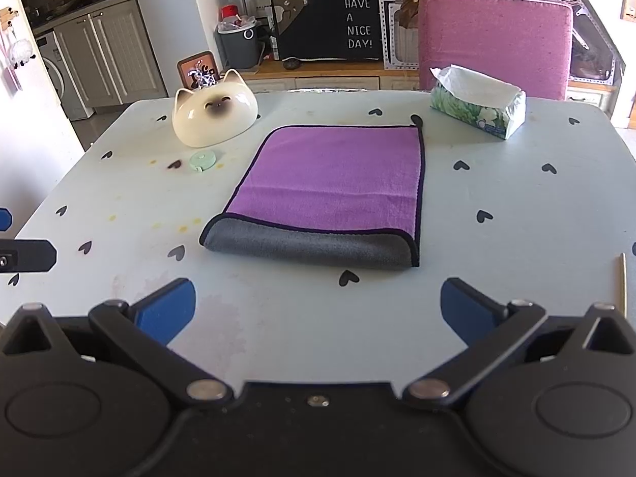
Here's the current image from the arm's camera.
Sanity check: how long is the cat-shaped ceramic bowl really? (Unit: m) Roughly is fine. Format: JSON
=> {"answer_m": 0.17}
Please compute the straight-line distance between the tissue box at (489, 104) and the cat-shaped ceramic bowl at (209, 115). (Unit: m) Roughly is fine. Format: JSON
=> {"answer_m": 0.51}
